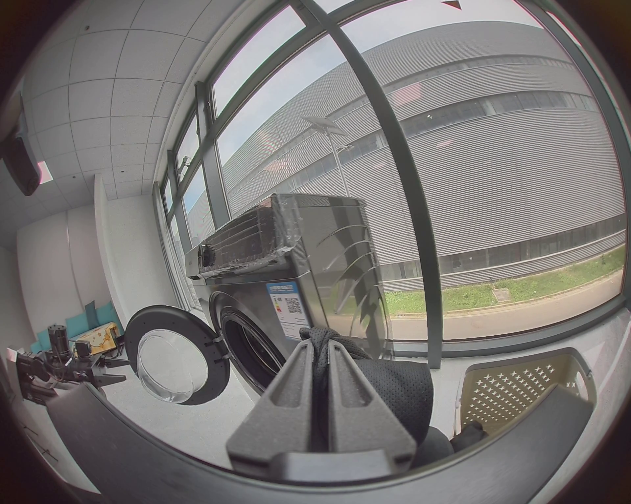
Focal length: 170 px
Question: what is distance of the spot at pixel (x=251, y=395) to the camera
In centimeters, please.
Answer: Its depth is about 61 centimeters.

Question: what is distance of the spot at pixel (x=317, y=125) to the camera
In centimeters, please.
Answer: About 82 centimeters.

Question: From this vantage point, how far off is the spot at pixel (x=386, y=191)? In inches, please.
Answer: About 28 inches from the camera.

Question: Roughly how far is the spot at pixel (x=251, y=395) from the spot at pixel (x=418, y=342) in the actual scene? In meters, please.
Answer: About 0.89 meters apart.

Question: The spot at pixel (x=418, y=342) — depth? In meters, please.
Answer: Roughly 0.79 meters from the viewpoint.

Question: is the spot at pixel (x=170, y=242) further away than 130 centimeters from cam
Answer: Yes

